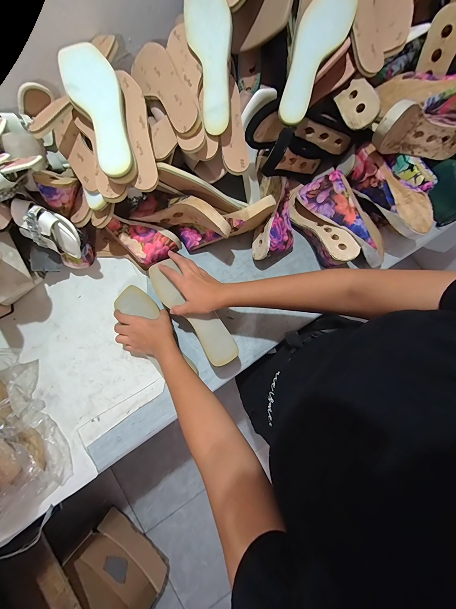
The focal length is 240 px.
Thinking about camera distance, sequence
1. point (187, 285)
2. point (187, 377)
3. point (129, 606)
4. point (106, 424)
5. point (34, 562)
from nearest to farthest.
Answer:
point (187, 377) < point (187, 285) < point (106, 424) < point (34, 562) < point (129, 606)

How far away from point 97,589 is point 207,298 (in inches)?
61.29

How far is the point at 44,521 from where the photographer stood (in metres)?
0.474

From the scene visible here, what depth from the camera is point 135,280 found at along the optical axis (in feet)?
1.838

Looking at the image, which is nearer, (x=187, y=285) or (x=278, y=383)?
(x=278, y=383)

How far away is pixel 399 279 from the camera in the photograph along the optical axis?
0.933 ft

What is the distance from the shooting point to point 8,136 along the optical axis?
41.9 cm

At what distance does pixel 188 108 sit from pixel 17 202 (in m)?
0.349

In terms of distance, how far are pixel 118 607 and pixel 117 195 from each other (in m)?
1.737

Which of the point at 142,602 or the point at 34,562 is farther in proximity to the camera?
the point at 142,602

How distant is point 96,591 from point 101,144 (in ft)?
5.699

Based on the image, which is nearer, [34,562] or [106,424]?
[106,424]

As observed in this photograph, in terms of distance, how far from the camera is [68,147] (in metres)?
0.479

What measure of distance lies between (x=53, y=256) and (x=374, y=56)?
737 millimetres

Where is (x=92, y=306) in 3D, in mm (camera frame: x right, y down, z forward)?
(-305, 5, 549)

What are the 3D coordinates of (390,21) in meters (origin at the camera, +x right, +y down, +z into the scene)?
(0.294, -0.513, 0.443)

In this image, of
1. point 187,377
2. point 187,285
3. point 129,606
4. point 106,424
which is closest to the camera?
point 187,377

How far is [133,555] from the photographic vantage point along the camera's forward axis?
981 millimetres

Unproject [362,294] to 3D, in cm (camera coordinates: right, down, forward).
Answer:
(17.2, -1.3, 31.3)

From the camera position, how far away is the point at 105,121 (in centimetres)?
39.5

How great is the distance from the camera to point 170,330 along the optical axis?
0.478 meters

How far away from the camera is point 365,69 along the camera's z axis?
451 mm

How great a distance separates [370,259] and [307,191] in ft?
0.651
